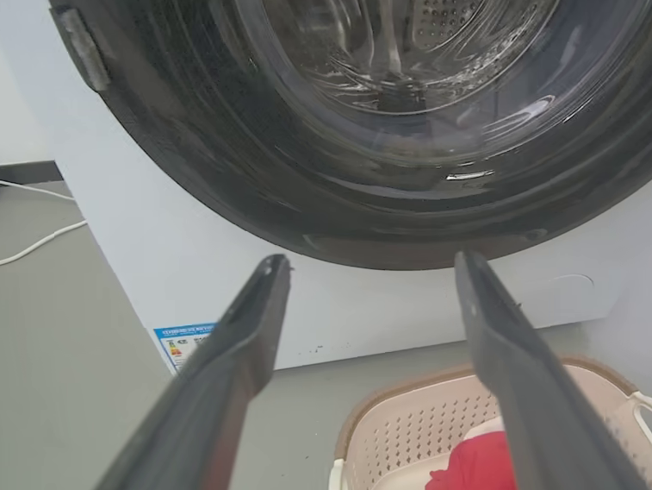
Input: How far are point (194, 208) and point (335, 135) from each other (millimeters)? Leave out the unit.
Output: 142
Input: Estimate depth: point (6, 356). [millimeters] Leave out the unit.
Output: 703
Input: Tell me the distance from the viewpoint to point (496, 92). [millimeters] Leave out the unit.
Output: 374
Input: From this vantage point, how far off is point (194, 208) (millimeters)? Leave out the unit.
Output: 393
